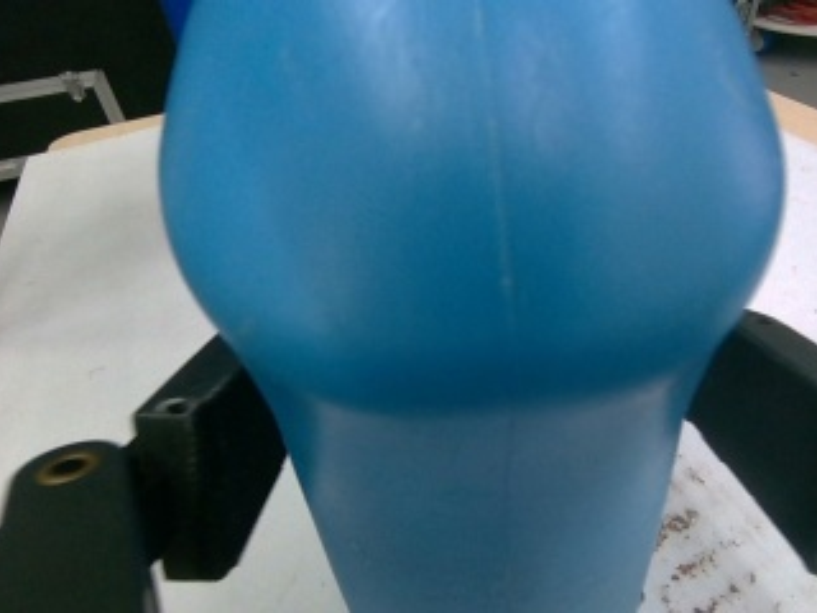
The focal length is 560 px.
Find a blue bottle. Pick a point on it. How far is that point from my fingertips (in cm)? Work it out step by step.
Where the fingertips would meet: at (489, 338), depth ≈ 11.2 cm
Blue bottle: at (471, 177), depth ≈ 4.6 cm
Ahead = object depth − fingertip depth = 4.6 − 11.2 = -6.6 cm
Right of the fingertips ≈ -0.7 cm
Down from the fingertips ≈ -1.7 cm
Straight-line distance = √(ahead² + right² + down²) = √((-6.6)² + (-0.7)² + (-1.7)²) = 6.9 cm
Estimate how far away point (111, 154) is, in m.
0.416
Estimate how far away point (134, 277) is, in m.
0.297
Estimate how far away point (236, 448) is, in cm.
7.5
